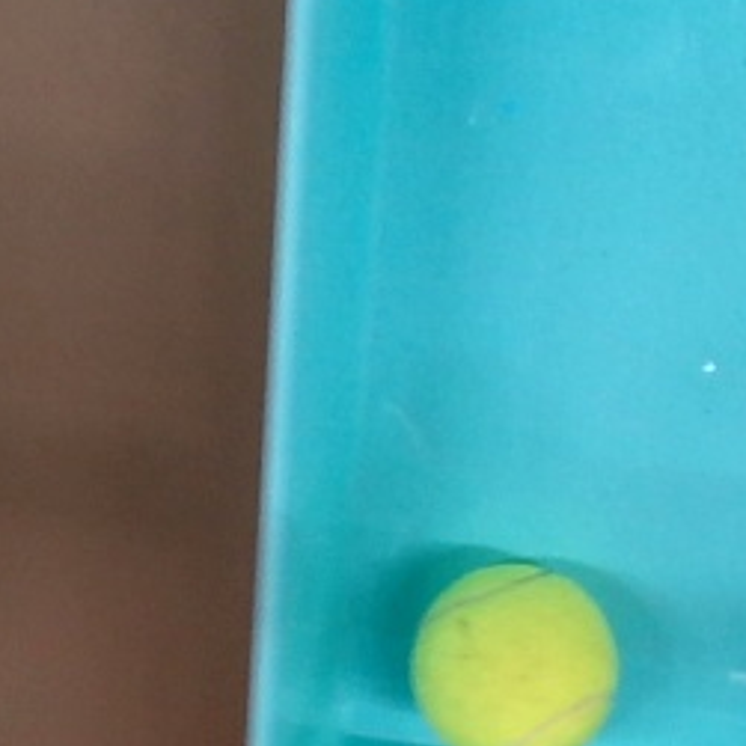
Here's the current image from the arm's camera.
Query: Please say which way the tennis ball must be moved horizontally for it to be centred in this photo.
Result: left
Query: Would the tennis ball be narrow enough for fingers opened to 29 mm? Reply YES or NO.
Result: NO
